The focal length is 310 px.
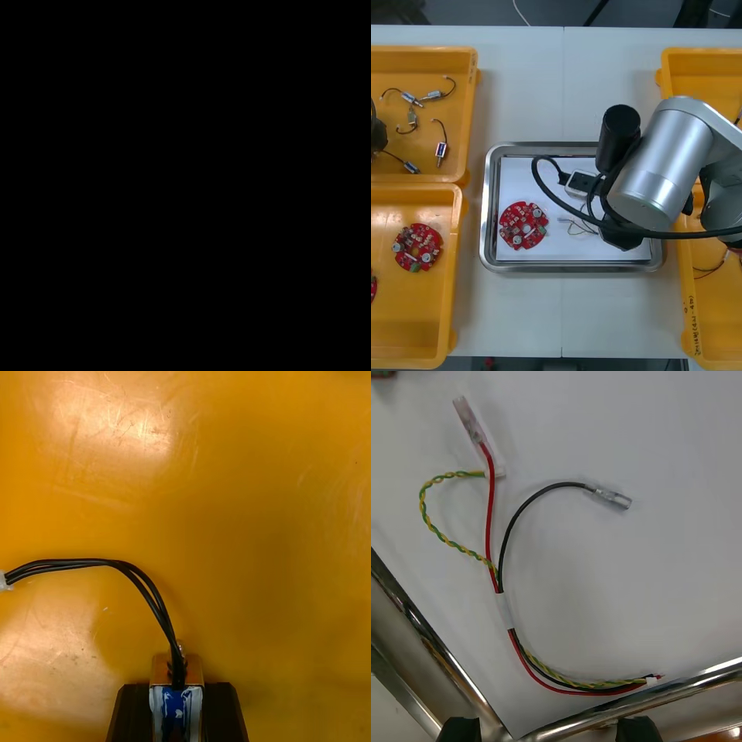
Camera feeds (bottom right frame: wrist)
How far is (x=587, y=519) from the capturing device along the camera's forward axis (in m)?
0.14

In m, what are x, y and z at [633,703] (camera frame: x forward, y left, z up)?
(0.181, -0.047, -0.090)

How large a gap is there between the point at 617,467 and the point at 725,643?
0.378ft

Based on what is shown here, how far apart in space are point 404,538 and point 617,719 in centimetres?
16.0

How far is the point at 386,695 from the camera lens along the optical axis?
19.1 cm

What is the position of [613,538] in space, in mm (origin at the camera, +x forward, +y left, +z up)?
(148, -27, 8)

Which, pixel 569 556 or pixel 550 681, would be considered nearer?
pixel 569 556

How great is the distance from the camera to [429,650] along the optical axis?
6.41 inches

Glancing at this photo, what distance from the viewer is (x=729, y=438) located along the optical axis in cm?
13.3

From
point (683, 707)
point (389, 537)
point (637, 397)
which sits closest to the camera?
point (637, 397)

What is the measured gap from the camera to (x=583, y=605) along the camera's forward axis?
16.1cm

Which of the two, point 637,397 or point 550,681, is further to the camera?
point 550,681

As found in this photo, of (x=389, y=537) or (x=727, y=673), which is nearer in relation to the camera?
(x=389, y=537)

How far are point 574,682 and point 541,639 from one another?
0.04 meters

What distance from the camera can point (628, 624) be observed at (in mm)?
165

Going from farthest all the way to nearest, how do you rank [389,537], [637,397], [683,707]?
[683,707] > [389,537] > [637,397]

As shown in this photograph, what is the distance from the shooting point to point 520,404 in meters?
0.13

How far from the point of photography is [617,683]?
0.18 metres

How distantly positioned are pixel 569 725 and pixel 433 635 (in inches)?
4.05

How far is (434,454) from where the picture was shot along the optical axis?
13.6 centimetres

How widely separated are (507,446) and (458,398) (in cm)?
2.7

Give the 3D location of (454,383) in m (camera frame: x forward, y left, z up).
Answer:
(0.126, 0.041, 0.070)

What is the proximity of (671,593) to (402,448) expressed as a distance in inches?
5.73
